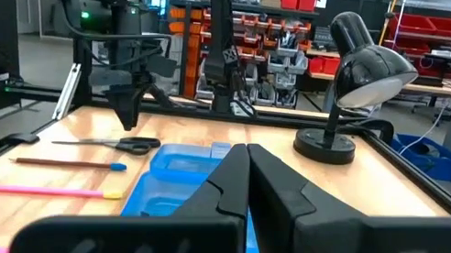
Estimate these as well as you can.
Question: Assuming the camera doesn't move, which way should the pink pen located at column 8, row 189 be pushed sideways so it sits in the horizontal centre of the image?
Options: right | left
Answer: right

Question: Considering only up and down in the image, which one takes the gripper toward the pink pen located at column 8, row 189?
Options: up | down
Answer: down

